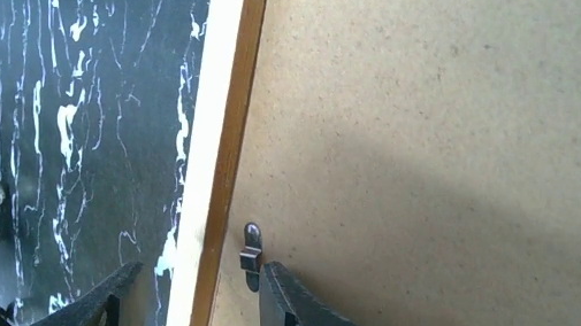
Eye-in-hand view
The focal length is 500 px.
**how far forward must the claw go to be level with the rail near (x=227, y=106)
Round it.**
5 centimeters

